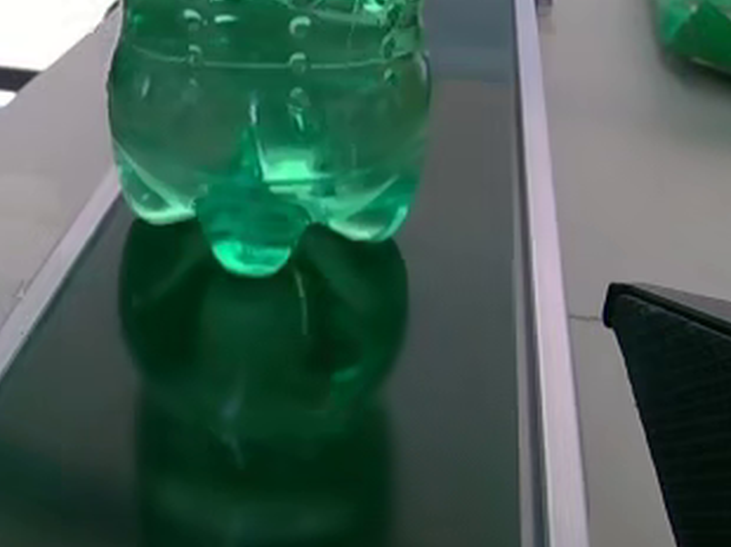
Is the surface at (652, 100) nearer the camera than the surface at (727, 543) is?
No.
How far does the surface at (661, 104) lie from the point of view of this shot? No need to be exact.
About 0.40 m.
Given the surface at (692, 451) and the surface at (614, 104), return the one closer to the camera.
The surface at (692, 451).
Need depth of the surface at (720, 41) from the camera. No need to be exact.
About 0.38 m.
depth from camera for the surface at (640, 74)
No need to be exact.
About 0.42 m.
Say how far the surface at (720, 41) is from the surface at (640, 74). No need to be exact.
About 0.04 m.
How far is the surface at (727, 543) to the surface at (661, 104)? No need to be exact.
About 0.33 m.
